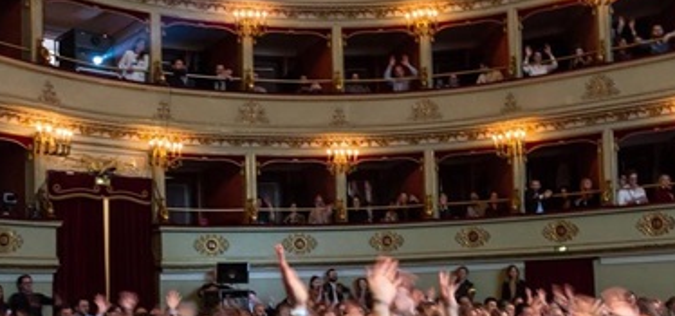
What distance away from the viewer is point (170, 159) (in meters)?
16.5

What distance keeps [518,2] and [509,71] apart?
126 centimetres

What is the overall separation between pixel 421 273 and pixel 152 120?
17.8ft

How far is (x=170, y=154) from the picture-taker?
650 inches

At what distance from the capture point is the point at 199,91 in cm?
1688

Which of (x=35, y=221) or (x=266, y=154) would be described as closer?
(x=35, y=221)

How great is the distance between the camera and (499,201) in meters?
16.6

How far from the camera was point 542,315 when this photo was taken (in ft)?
18.2

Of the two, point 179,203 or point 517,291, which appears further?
point 179,203

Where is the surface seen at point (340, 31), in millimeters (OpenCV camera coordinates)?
(58, -2451, 18117)

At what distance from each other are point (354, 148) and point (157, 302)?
184 inches

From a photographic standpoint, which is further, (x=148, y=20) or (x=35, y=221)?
(x=148, y=20)

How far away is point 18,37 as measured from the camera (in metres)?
15.3

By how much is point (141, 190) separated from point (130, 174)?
409 millimetres

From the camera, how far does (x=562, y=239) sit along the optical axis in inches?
600

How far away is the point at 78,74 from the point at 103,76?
0.57 meters

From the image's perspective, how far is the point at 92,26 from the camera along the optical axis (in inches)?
706

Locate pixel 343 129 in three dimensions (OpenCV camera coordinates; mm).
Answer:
(124, -545, 17591)

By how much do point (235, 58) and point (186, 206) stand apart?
306 centimetres

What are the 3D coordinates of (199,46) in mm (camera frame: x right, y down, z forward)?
(-2796, -2270, 19124)

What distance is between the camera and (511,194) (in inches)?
665
